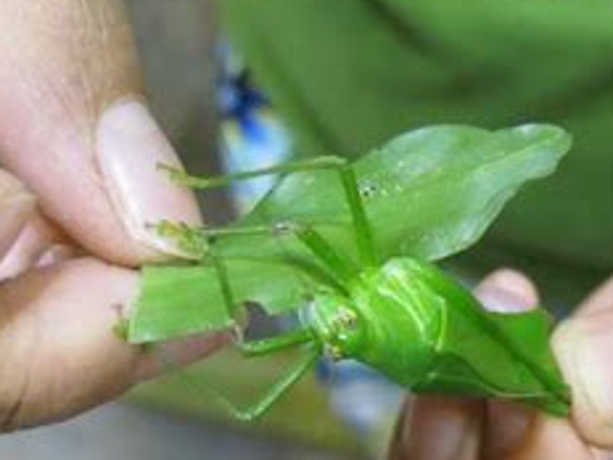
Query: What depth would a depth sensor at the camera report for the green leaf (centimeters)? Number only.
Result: 30.6
